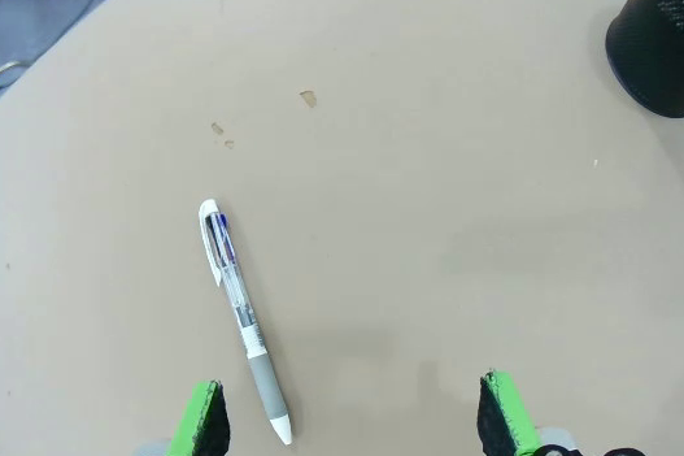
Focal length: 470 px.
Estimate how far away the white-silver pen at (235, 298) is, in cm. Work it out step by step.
Actual size ≈ 13.9 cm
Edge pixels: (205, 202), (282, 442)
Size in pixels = √((282 − 205)² + (442 − 202)²) = 252 px
Distance = focal length × actual size ÷ size in pixels = 470 × 13.9 ÷ 252 = 25.9 cm
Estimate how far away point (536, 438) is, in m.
0.108
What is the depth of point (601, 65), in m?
0.240
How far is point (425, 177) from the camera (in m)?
0.248
